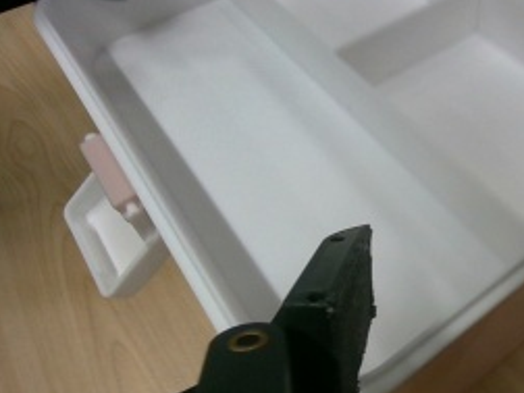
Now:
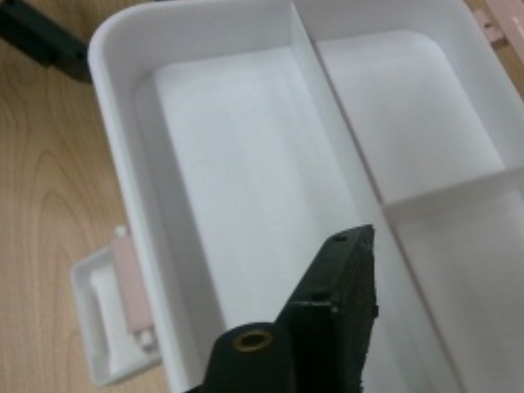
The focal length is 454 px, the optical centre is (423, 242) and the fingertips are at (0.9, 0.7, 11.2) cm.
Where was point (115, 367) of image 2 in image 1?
[120, 273]
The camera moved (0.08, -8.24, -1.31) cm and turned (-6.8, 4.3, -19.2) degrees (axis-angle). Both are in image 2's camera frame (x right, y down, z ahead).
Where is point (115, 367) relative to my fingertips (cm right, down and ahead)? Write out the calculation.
In image 1: (120, 273)
Lens distortion: small
Corrected for the turn = (120, 273) rotated by (6.8, -4.3, 19.2) degrees = (81, 106)
Parallax in y = 106 − 367 = -261 px
Pixels from centre = 106 − 242 = -136 px
Depth = (focal length × move down − pixels from centre × move ahead) / parallax = (454 × (-8.24) − (-136) × (-1.31)) / (-261) = (-3740.96 − 178.16) / (-261) = -3919.12 / (-261) = 15.0 cm
Right of the camera = (x − centre x) × depth / focal length = (115 − 423) × 15.0 / 454 = -10.2 cm
Down from the camera = (y − centre y) × depth / focal length = (367 − 242) × 15.0 / 454 = 4.1 cm
Offset = (right, down, depth) − fingertips = (-10.2, 4.1, 15.0) − (0.9, 0.7, 11.2) = (-11.1, 3.4, 3.8) cm
If I closed now, would that point be between the fingertips? no
